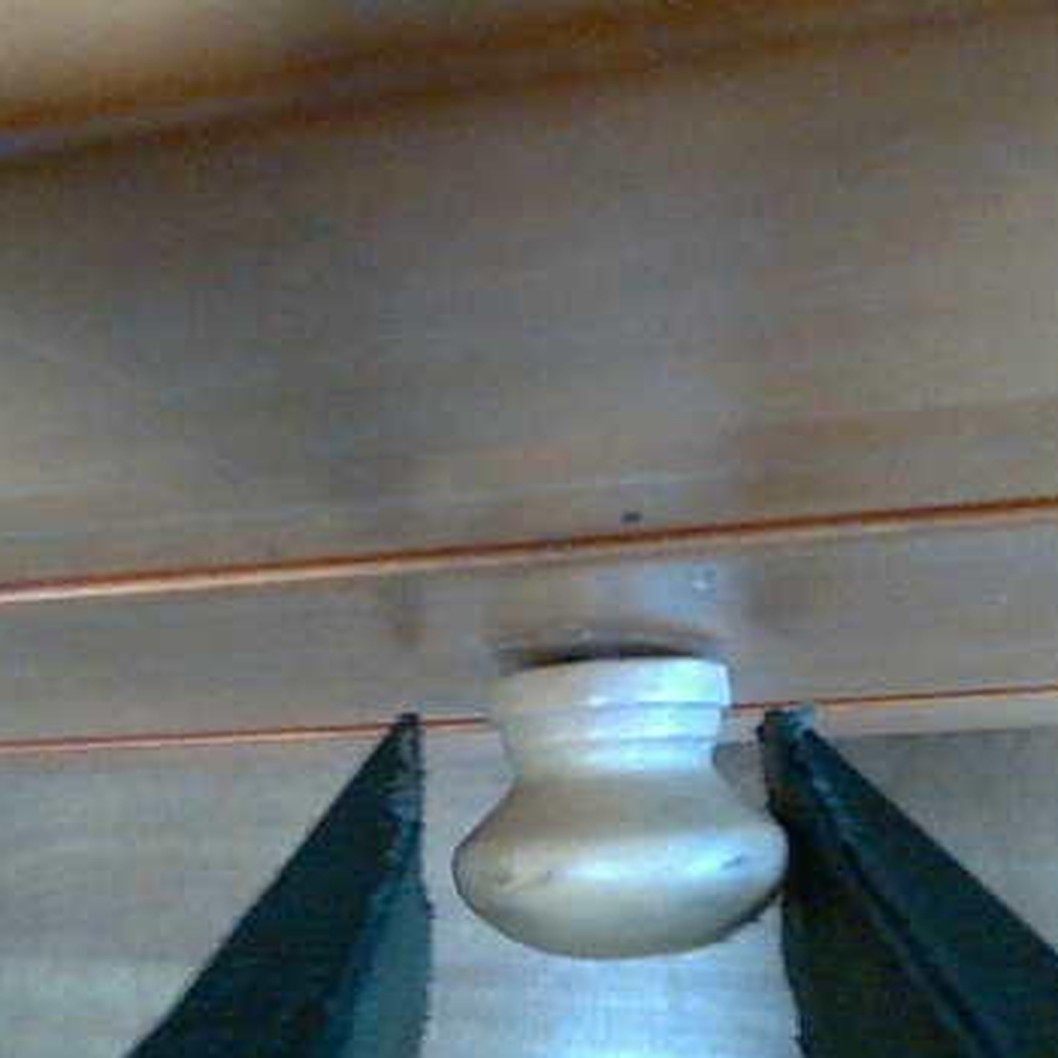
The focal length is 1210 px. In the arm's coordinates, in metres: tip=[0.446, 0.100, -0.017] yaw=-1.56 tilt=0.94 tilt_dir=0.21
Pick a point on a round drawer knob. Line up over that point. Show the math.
Round drawer knob: at (615, 814)
Spot straight below the gripper: (571, 745)
Error right in the picture ≈ 0.005 m
Error up in the picture ≈ -0.007 m
Picture right, in the arm's axes = (cos(yaw), sin(yaw)) = (cos(-1.56), sin(-1.56)) = (0.011, -1.000)
Picture up, in the arm's axes = (-sin(yaw), cos(yaw)) = (1.000, 0.011)
Move = error right * picture right + error up * picture up = 0.005 * (0.011, -1.000) + (-0.007) * (1.000, 0.011) = (-0.007, -0.005) m
Goal = tip + move = (0.446, 0.100) + (-0.007, -0.005) = (0.439, 0.095) m
Distance to move = sqrt((-0.007)^2 + (-0.005)^2) = 0.009 m
Lined up already (within 0.02 m)? 0.009 < 0.02, so yes
